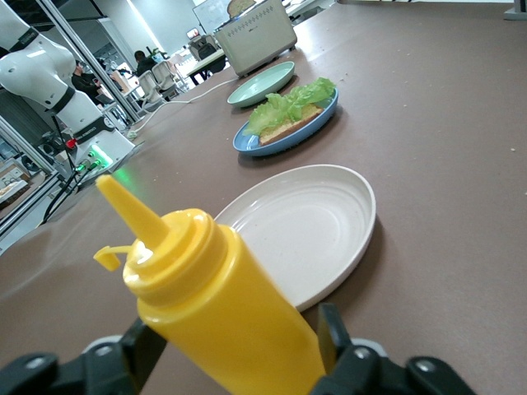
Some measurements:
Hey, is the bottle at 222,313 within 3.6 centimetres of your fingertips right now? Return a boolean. False
